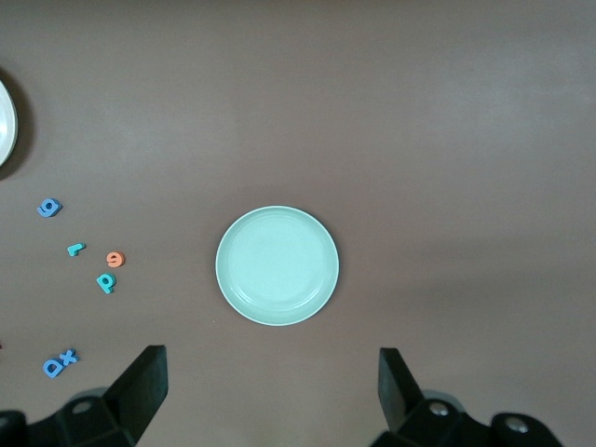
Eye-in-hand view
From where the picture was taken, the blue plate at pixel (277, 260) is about 23.5in away.
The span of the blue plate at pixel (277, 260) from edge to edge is 7.8in.
